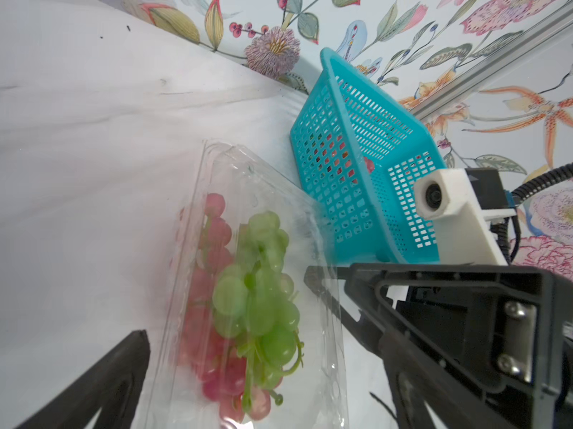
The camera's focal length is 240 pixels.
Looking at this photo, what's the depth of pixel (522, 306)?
Around 10.7 centimetres
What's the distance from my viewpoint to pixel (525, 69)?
Around 54.0 centimetres
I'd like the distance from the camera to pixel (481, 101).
Around 59.1 centimetres
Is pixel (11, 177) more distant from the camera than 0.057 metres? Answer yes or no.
Yes
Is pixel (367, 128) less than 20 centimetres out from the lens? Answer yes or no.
No
